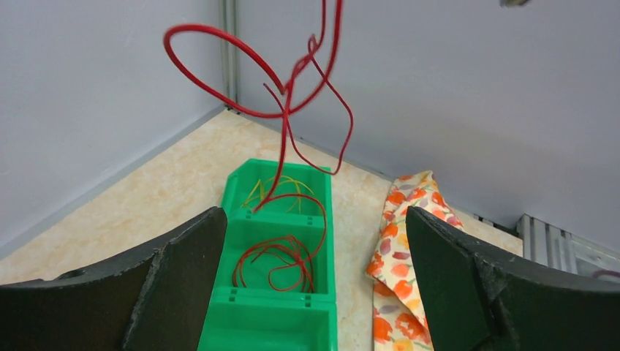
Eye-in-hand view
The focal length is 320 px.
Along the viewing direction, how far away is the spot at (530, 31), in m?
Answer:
0.479 meters
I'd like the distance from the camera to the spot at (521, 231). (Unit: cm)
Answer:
62.7 centimeters
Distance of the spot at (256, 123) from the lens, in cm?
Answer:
77.3 centimeters
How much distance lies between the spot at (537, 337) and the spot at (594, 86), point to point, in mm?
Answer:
595 millimeters
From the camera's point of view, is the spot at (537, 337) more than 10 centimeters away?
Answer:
No
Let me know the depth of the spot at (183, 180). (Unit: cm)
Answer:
59.1 centimeters
